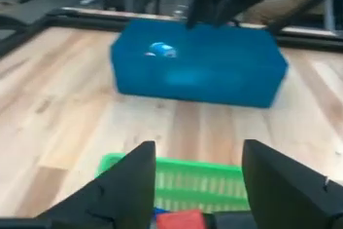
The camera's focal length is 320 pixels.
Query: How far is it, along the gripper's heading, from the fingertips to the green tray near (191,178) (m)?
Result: 0.130 m.
